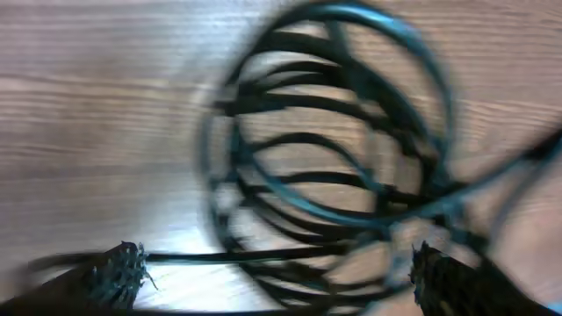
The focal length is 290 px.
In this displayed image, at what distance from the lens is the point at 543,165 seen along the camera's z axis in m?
0.490

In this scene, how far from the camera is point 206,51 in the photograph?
0.251 metres

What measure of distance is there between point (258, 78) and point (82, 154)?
16.6 cm

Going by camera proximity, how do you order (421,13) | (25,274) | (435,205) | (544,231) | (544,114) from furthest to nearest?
1. (544,231)
2. (544,114)
3. (435,205)
4. (421,13)
5. (25,274)

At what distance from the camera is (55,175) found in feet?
0.756

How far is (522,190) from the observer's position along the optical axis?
1.588ft

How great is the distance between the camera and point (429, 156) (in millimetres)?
382

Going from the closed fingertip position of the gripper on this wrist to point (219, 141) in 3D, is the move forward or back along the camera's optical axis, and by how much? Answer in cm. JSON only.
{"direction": "forward", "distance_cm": 17.9}

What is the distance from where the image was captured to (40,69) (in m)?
0.211

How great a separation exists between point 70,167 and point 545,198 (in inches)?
28.23

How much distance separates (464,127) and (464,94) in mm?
47

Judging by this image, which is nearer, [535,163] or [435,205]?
[435,205]

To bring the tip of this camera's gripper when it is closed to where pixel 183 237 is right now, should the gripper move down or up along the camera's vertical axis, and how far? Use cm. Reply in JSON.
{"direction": "down", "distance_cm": 4.5}

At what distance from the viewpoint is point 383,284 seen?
0.407m

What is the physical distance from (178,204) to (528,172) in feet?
1.818

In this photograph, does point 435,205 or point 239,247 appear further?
point 435,205

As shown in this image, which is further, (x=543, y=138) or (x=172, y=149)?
(x=543, y=138)

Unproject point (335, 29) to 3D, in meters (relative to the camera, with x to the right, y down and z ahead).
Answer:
(0.055, -0.132, 0.291)

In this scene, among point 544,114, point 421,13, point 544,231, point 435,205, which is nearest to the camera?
point 421,13

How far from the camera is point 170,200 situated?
0.884 ft

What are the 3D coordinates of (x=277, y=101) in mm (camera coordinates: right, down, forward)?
(-4, -57, 286)

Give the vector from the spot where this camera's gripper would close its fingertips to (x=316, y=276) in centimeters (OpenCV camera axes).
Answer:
(4.5, 11.5, 26.3)

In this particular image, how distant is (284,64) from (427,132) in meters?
0.215

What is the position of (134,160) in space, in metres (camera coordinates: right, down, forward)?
(-0.129, 0.001, 0.249)

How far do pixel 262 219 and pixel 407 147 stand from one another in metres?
0.206

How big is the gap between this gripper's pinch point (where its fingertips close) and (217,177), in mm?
196

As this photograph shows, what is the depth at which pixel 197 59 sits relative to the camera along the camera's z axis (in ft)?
0.819
